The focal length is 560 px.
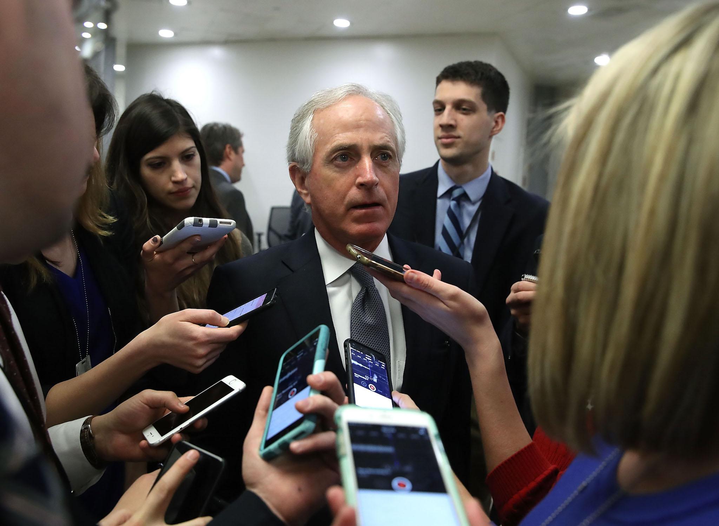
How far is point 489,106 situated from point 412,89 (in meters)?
4.42

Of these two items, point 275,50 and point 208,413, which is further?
point 275,50

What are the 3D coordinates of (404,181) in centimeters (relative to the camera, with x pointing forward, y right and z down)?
(335, 27, -49)

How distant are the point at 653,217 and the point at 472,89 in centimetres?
313

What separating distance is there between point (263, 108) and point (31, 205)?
26.1 ft

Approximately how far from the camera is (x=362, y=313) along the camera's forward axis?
1674 mm

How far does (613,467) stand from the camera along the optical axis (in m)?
0.85

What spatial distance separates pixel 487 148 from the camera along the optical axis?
3.51m

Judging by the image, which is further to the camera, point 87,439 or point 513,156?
point 513,156

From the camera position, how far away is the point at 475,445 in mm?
2473

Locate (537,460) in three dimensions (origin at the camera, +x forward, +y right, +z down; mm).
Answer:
(1198, 382, 424)

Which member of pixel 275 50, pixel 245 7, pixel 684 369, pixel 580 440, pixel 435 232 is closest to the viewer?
pixel 684 369

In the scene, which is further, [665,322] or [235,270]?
[235,270]

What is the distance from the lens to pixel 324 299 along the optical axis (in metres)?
1.69

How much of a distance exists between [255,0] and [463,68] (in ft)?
13.1

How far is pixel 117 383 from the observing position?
1517 millimetres

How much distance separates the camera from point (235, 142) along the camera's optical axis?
564 centimetres

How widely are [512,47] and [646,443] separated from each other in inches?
331

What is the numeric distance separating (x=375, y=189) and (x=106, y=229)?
102cm

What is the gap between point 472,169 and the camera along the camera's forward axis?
130 inches

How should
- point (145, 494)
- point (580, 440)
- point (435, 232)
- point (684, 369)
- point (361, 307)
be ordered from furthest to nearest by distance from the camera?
point (435, 232) > point (361, 307) > point (145, 494) > point (580, 440) > point (684, 369)

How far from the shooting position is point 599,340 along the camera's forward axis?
67cm

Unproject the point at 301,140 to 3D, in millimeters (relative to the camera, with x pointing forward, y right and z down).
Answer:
(1863, -194, -408)
